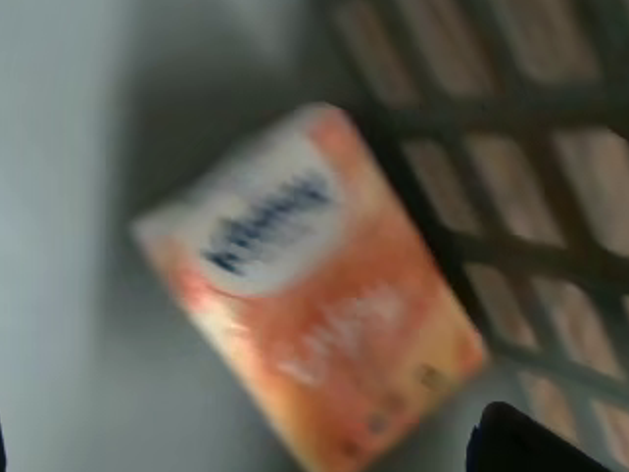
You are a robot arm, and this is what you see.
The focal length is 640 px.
- How wide does the hand have to open to take the packet?
- Around 52 mm
- How much length does the packet have?
- Around 79 mm
- Estimate depth: the packet.
- Around 142 mm
